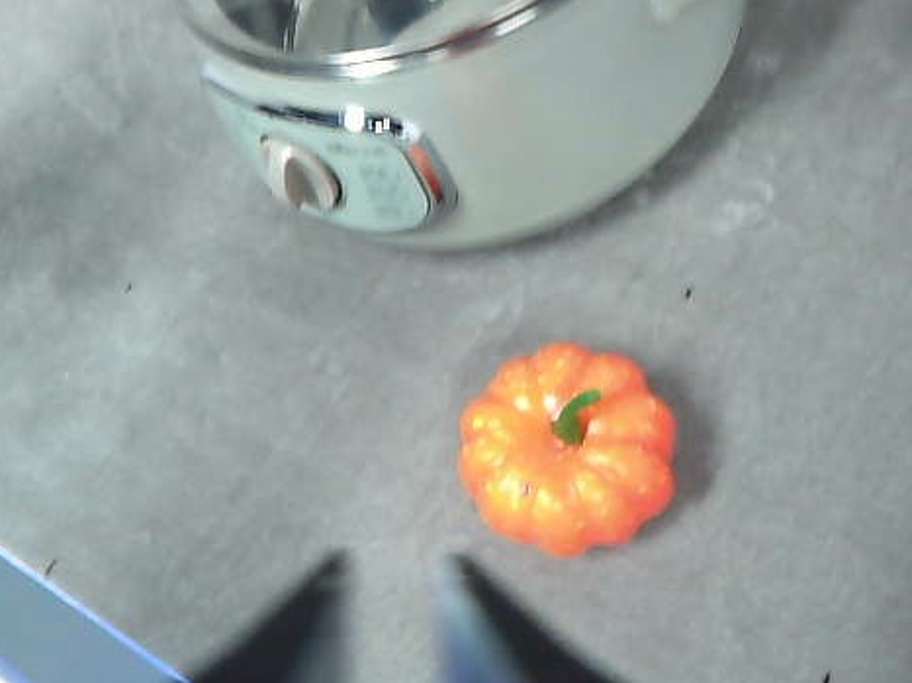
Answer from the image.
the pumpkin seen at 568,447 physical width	8.2 centimetres
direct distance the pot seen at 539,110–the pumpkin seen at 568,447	12.7 centimetres
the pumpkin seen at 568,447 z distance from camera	32.8 centimetres
